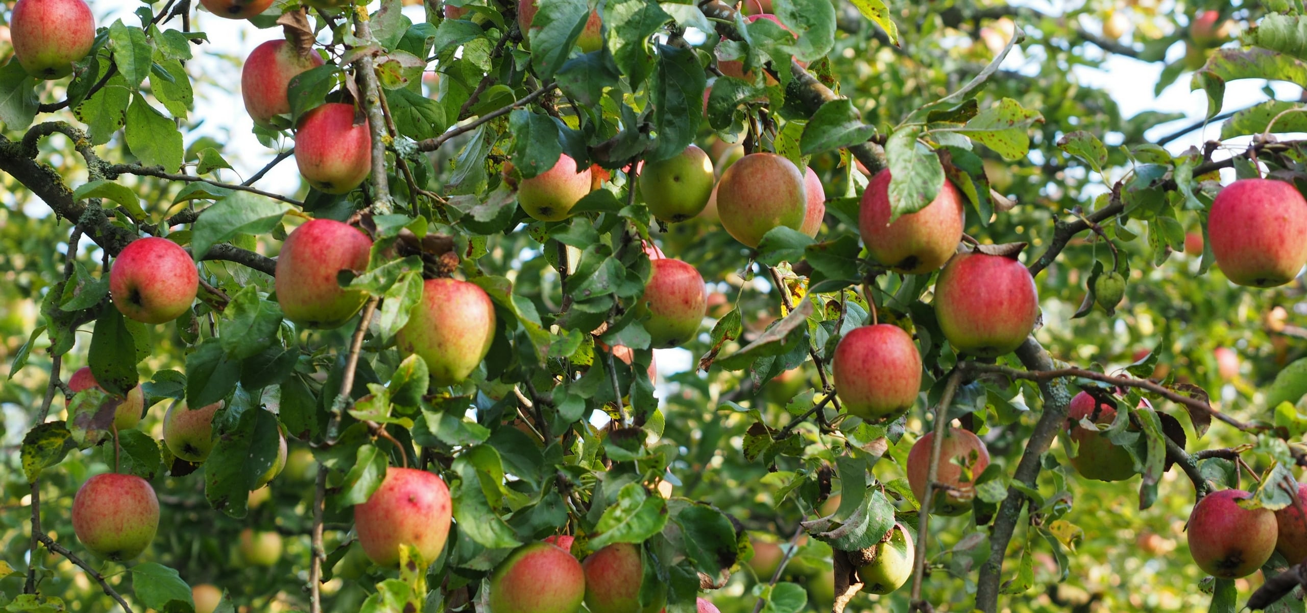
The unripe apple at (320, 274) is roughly 7 cm across.
